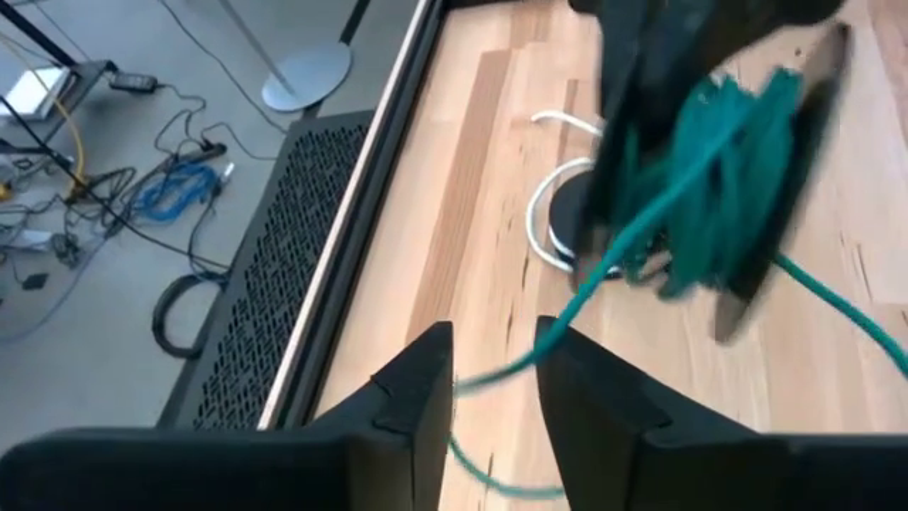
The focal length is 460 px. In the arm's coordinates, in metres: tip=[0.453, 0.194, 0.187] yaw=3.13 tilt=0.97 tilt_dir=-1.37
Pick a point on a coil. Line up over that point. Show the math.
Coil: pixel (724, 169)
Spot straight below the gripper: (572, 469)
Gap right in the image ≈ 0.050 m
Gap up in the image ≈ 0.017 m
Image right, in the arm's axes = (cos(yaw), sin(yaw)) = (cos(3.13), sin(3.13)) = (-1.000, 0.012)
Image up, in the arm's axes = (-sin(yaw), cos(yaw)) = (-0.012, -1.000)
Move = gap right × image right + gap up × image up = 0.050 × (-1.000, 0.012) + 0.017 × (-0.012, -1.000) = (-0.050, -0.016) m
Target = tip + move = (0.453, 0.194) + (-0.050, -0.016) = (0.403, 0.178) m
Length of the move = √((-0.050)² + (-0.016)²) = 0.052 m
Lined up already (within 0.02 m)? 0.052 ≥ 0.02, so no
